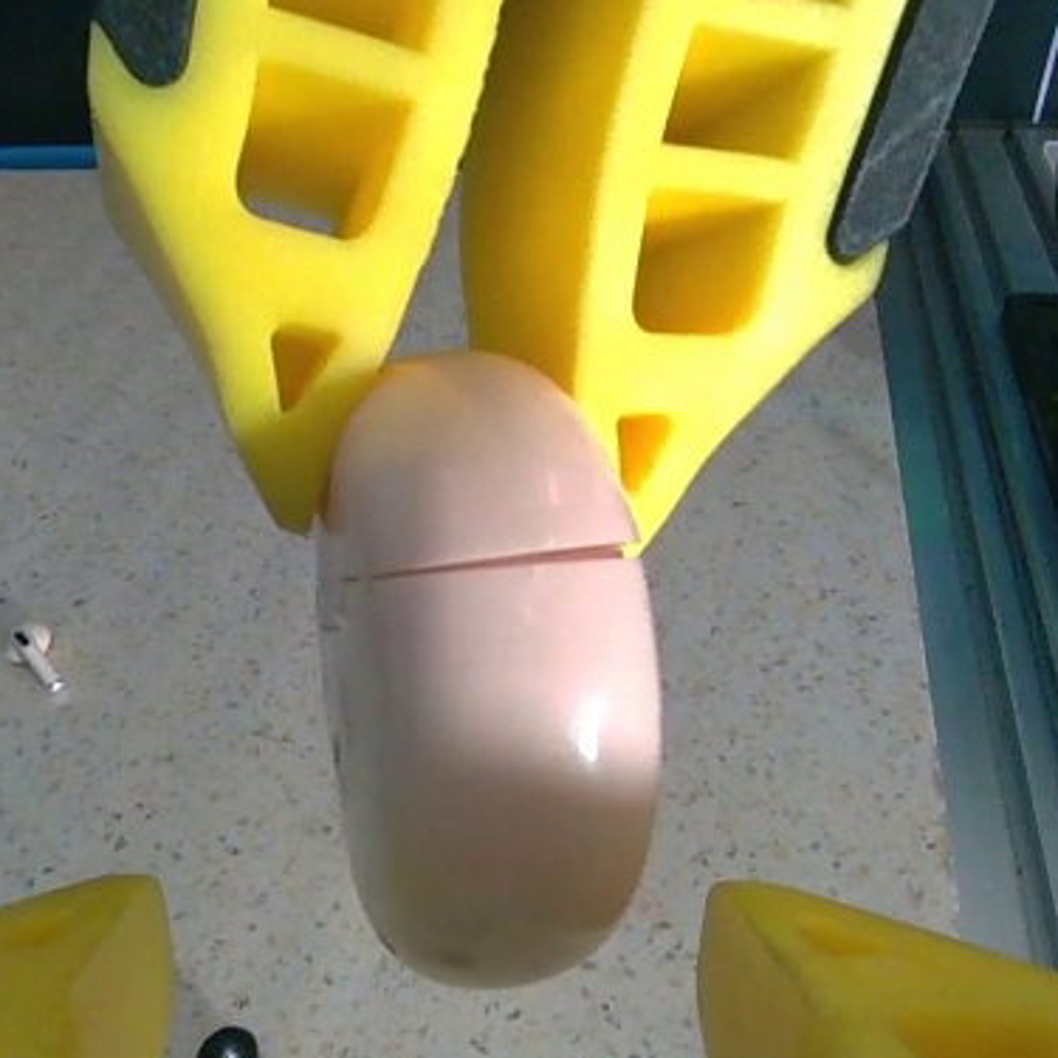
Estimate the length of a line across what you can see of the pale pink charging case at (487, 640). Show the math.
Physical size ≈ 4.4 cm
Opposite edges: (459, 350), (522, 982)
Apparent size = sqrt((522 - 459)^2 + (982 - 350)^2) = 635 px
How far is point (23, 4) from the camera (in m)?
0.729
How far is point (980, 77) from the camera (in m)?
0.614
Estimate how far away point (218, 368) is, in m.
0.078
